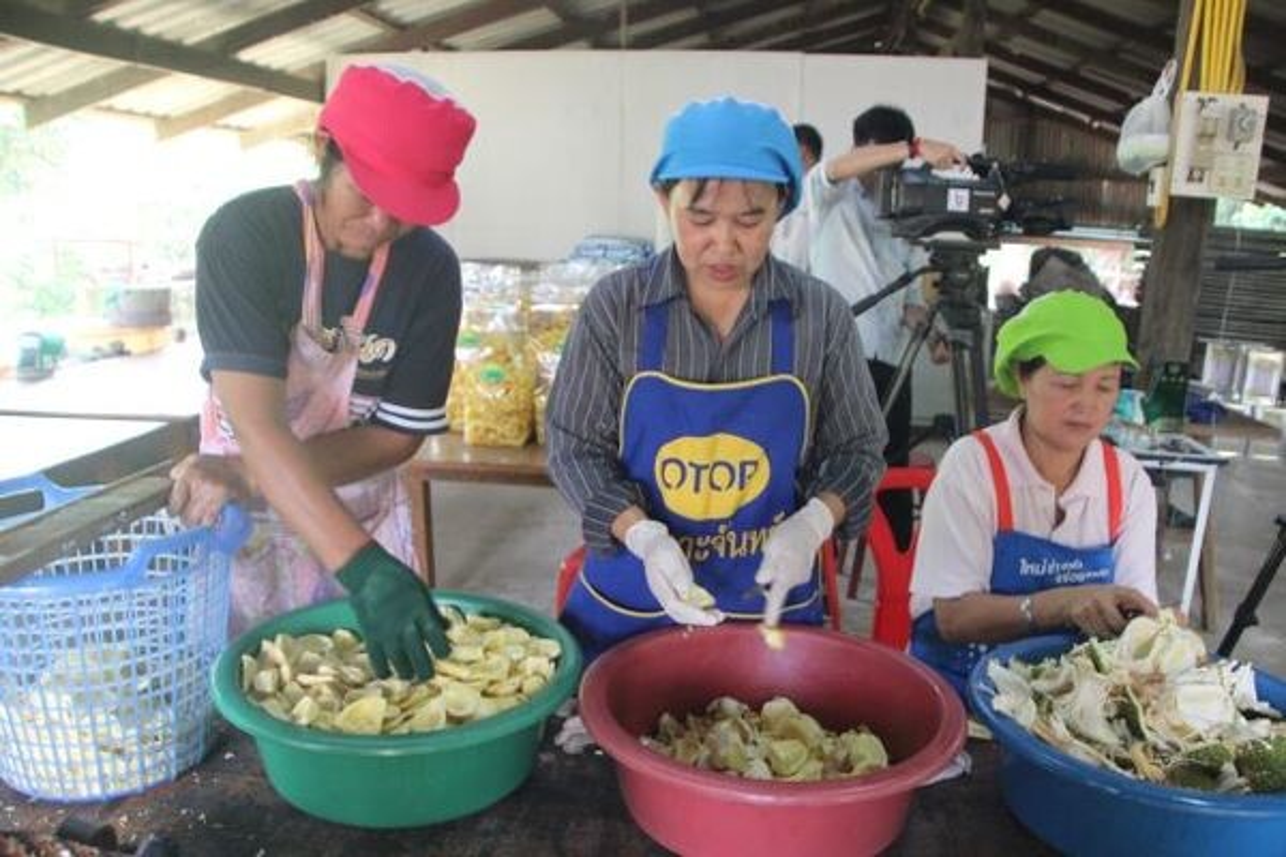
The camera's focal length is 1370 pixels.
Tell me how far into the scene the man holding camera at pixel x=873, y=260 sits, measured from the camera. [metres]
4.075 metres
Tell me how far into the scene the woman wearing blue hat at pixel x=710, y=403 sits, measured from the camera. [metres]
2.110 metres
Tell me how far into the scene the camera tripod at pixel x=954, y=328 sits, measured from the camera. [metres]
3.546 metres
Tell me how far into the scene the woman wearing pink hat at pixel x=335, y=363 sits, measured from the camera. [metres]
2.208 metres
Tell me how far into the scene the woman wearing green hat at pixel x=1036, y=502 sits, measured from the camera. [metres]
2.357 metres
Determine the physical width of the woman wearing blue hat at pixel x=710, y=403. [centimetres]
51.5 centimetres
